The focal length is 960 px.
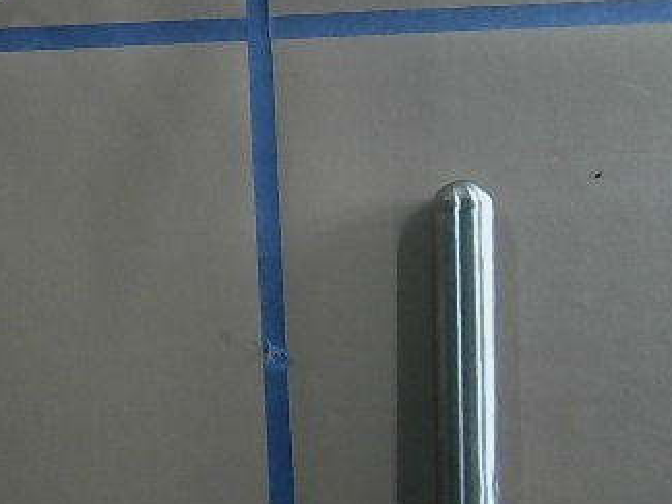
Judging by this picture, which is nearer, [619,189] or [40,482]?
[40,482]

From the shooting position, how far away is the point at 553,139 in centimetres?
40.4

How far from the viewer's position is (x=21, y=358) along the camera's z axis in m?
0.375

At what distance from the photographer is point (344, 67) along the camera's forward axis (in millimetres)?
392

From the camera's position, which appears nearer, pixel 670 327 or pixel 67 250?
pixel 67 250

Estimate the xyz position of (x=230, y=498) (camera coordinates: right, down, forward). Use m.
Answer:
(-0.042, 0.099, 0.387)

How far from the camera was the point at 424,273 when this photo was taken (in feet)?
1.303

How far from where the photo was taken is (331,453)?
15.45 inches

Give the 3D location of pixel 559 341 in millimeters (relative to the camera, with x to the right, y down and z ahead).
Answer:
(90, 36, 405)

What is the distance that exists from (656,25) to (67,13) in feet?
0.792

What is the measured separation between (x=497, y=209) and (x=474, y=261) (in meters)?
0.030

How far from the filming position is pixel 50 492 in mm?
377

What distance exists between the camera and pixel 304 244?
390 mm

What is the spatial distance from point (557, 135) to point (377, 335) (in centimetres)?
11.0

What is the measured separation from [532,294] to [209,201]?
0.447ft

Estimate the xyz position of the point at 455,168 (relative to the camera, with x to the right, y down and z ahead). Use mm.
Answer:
(48, -34, 399)

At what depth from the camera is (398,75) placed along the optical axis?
0.395 m

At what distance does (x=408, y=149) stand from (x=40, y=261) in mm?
155

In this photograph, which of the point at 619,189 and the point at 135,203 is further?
the point at 619,189

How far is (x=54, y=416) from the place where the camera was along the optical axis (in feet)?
1.237

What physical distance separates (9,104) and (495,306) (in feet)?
0.688
